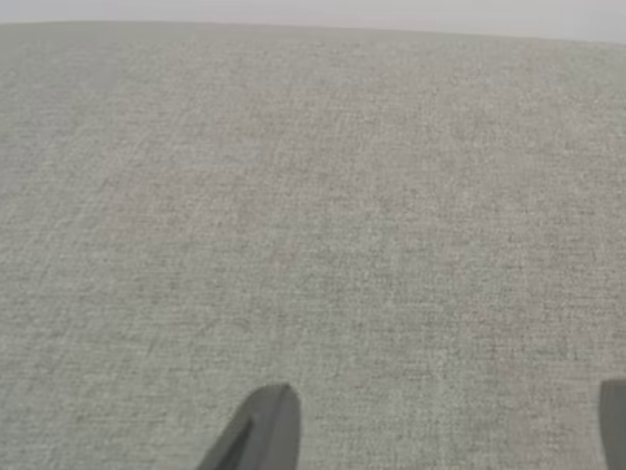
### distance from camera to the surface at (424,50)? (in inches)
13.9 inches

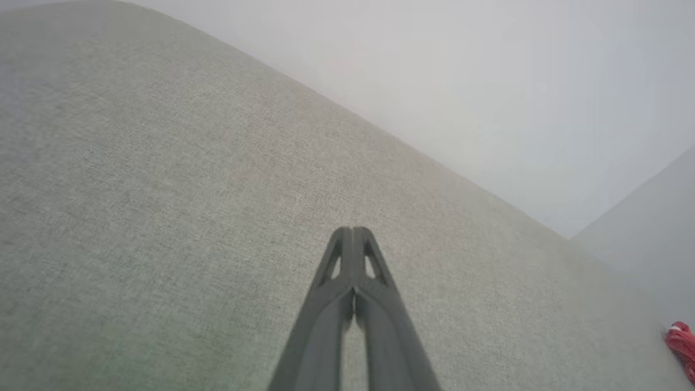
### distance from camera to the surface at (18,52)? (in inches)
9.1 inches

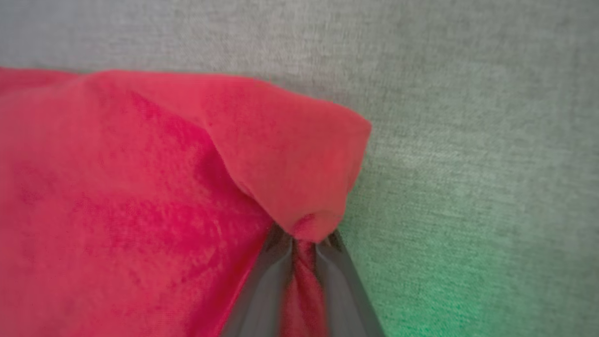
### distance from camera to the surface at (417,250)? (in inches)
3.4 inches

